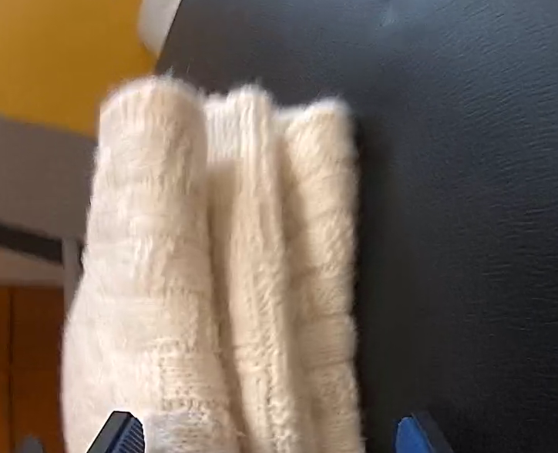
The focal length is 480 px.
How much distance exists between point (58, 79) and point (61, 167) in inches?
9.84

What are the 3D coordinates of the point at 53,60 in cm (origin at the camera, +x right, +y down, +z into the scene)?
(-48.7, -37.8, 92.0)

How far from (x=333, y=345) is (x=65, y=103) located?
1.04 meters

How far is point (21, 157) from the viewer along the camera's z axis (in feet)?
3.54

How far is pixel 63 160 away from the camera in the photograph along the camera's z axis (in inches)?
43.39

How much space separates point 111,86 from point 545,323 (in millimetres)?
1052

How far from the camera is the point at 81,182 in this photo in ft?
3.79

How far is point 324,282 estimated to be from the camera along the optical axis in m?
0.15

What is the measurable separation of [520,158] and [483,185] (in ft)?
0.04

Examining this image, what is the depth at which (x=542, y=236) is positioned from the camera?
3.79 inches

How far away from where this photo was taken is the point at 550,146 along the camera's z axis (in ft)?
0.31

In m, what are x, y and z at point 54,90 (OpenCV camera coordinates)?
(-0.505, -0.323, 0.971)

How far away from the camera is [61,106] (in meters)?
1.00

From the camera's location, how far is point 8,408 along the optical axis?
133.3 centimetres

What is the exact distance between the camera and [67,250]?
4.232 feet

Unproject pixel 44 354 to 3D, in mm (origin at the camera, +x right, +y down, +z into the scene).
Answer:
(-861, 449, 1545)

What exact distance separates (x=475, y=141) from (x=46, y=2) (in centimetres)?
99.7
